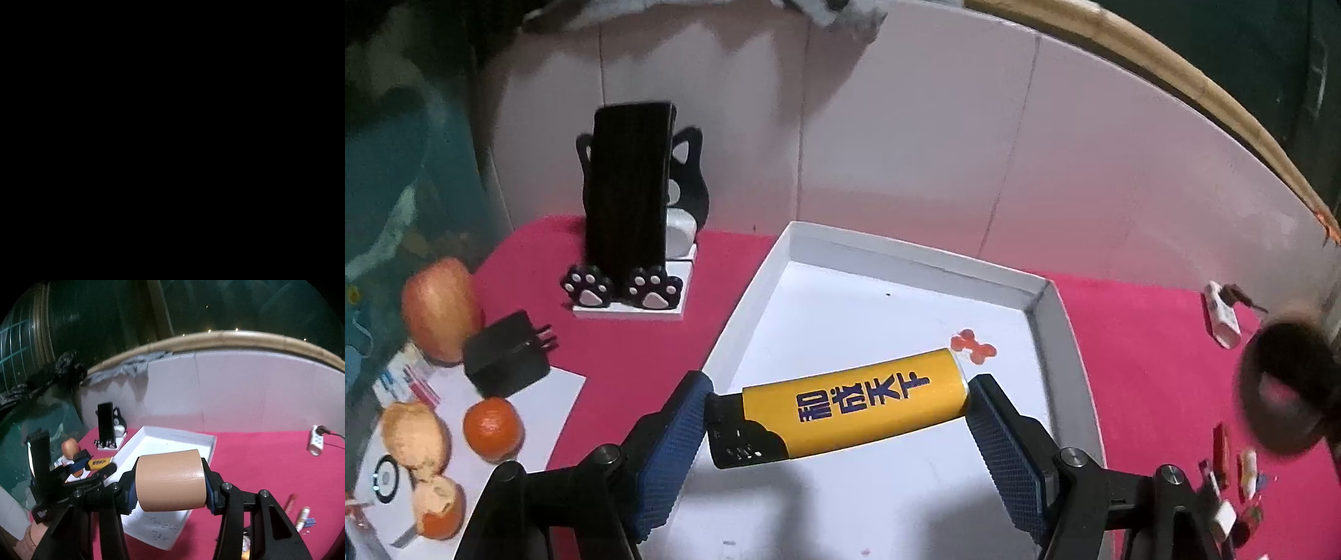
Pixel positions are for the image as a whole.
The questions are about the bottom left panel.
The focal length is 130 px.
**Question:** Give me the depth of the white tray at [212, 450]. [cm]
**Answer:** about 33.1 cm

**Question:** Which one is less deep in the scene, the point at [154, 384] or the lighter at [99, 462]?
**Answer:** the lighter at [99, 462]

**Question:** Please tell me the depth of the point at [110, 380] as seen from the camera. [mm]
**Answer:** about 422 mm

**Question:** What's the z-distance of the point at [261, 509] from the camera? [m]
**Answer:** about 0.050 m

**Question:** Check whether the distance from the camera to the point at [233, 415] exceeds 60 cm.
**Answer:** no

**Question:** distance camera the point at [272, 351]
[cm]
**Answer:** about 25.3 cm

